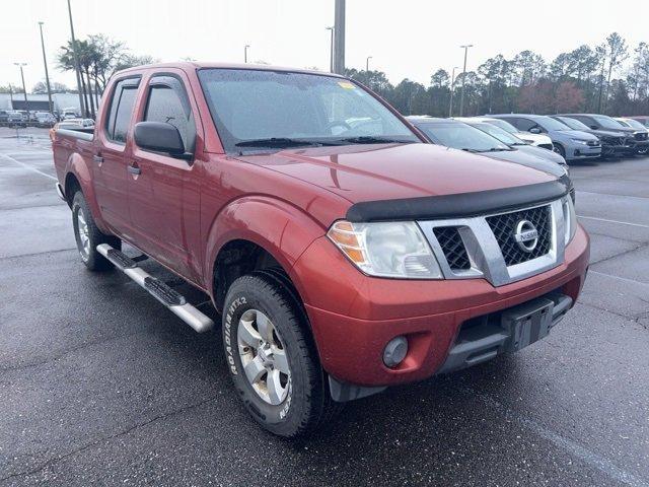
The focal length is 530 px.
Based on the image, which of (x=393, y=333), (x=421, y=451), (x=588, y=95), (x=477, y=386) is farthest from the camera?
(x=588, y=95)

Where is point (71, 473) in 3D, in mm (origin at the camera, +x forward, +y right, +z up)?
(2422, -1160, -1053)

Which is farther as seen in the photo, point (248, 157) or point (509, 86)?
point (509, 86)

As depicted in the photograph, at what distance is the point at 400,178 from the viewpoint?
2.46 m

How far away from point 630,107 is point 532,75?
2356cm

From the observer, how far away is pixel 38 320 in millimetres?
4184

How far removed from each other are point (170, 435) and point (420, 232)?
64.9 inches

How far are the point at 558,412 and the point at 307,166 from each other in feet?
6.36

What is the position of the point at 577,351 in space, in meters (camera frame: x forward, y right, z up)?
(3.69, 1.77, -0.75)

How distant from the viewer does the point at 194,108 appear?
316 centimetres

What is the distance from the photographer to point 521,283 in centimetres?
238

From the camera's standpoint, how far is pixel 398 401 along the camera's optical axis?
3059 millimetres

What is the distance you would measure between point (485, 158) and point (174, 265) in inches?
82.3

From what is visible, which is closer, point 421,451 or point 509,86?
point 421,451

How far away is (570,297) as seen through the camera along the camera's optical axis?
2818 millimetres

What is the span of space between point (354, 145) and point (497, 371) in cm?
171

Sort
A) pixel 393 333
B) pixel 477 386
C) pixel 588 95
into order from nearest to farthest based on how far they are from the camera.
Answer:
pixel 393 333 < pixel 477 386 < pixel 588 95

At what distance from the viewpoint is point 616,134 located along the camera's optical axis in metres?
18.9

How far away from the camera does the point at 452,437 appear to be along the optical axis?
107 inches

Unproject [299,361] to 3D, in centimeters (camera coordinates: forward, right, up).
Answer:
(234, -11, -52)

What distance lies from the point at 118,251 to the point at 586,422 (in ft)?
12.5

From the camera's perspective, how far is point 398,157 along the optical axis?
9.55 feet

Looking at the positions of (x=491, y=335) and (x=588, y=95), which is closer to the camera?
(x=491, y=335)
